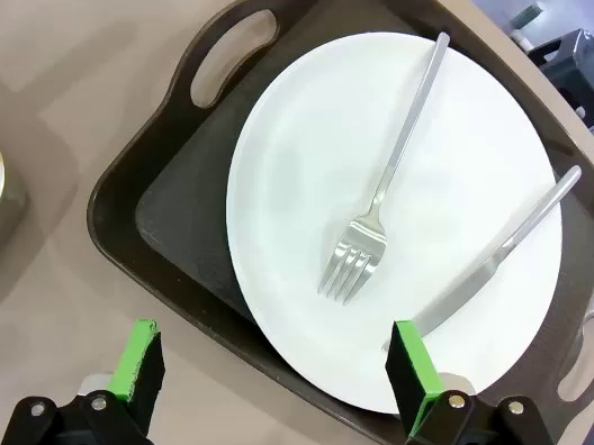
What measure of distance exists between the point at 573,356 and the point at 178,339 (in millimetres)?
329

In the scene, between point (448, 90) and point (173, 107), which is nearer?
point (173, 107)

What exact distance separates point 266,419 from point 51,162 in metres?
0.21

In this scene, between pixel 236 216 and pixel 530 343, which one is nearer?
pixel 236 216

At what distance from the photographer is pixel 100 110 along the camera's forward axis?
23.2 centimetres

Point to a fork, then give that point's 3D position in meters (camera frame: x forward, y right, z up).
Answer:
(365, 235), at (0.244, 0.041, -0.008)

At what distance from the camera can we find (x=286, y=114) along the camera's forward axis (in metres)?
0.24

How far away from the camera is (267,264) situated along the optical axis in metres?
0.23

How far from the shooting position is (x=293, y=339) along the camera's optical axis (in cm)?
22.1

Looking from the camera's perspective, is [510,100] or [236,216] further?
[510,100]

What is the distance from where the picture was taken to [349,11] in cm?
27.8

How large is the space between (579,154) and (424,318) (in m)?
0.21

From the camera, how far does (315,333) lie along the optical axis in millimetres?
226

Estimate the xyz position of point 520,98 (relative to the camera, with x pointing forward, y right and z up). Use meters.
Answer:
(0.288, 0.183, 0.101)

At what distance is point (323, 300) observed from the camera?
0.23 m

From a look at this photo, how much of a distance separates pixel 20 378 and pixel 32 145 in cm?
15.0

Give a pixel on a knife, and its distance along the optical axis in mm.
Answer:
(491, 265), 258 mm

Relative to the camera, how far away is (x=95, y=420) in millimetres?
82

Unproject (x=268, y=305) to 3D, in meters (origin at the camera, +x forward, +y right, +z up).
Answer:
(0.222, -0.016, -0.046)
